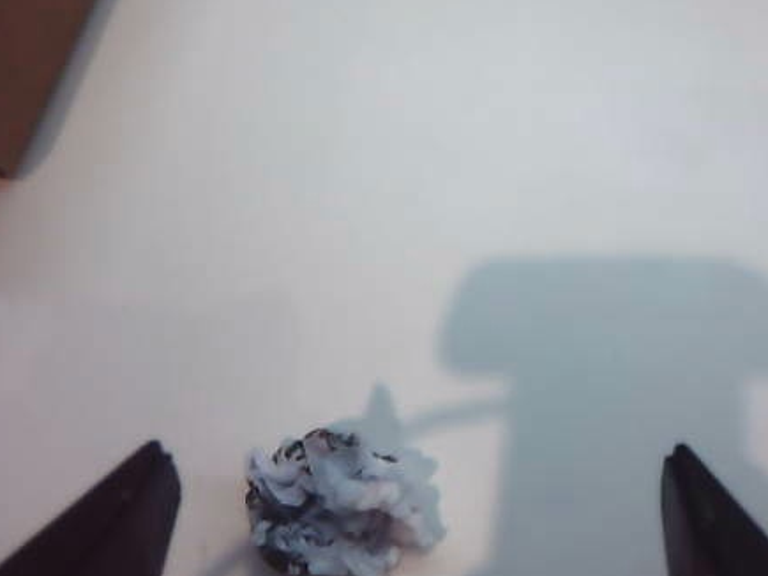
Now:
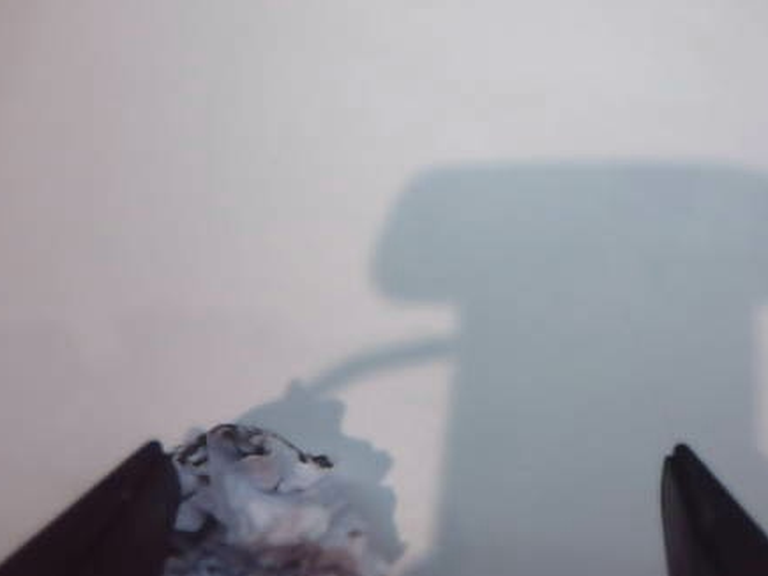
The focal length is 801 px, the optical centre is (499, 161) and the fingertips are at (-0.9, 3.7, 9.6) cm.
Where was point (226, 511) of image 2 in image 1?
[326, 488]
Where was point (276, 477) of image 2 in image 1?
[359, 466]
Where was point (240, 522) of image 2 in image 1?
[336, 495]
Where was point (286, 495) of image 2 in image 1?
[366, 480]
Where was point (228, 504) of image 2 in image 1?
[327, 483]
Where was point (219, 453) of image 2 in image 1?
[315, 450]
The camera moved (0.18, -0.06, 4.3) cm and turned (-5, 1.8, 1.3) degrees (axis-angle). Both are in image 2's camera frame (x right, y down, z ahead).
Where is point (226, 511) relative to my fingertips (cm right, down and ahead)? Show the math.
Same point in image 1: (326, 488)
Lens distortion: small
Without the rotation = (326, 488) rotated by (5, -1.8, -1.3) degrees = (312, 415)
Shift in y = 415 - 511 = -96 px
Pixels from centre = 415 - 161 = 254 px
Depth = (focal length × move down - pixels from centre × move ahead) / shift = (801 × (-0.06) - 254 × 4.3) / (-96) = (-48.06 - 1092.2) / (-96) = -1140.26 / (-96) = 11.9 cm
Right of the camera = (x - centre x) × depth / focal length = (226 - 499) × 11.9 / 801 = -4.1 cm
Down from the camera = (y - centre y) × depth / focal length = (511 - 161) × 11.9 / 801 = 5.2 cm
From the fingertips = (right, down, depth) - fingertips = (-4.1, 5.2, 11.9) - (-0.9, 3.7, 9.6) = (-3.2, 1.5, 2.3) cm
Is that point where the fingertips would close? no
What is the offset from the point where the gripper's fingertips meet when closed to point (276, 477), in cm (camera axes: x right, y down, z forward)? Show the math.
Same point in image 1: (359, 466)
Lens distortion: small
Without the rotation = (359, 466) rotated by (5, -1.8, -1.3) degrees = (343, 393)
Shift in y = 393 - 477 = -84 px
Pixels from centre = 393 - 161 = 232 px
Depth = (focal length × move down - pixels from centre × move ahead) / shift = (801 × (-0.06) - 232 × 4.3) / (-84) = (-48.06 - 997.6) / (-84) = -1045.66 / (-84) = 12.4 cm
Right of the camera = (x - centre x) × depth / focal length = (276 - 499) × 12.4 / 801 = -3.5 cm
Down from the camera = (y - centre y) × depth / focal length = (477 - 161) × 12.4 / 801 = 4.9 cm
From the fingertips = (right, down, depth) - fingertips = (-3.5, 4.9, 12.4) - (-0.9, 3.7, 9.6) = (-2.6, 1.2, 2.8) cm
Is that point where the fingertips would close? no
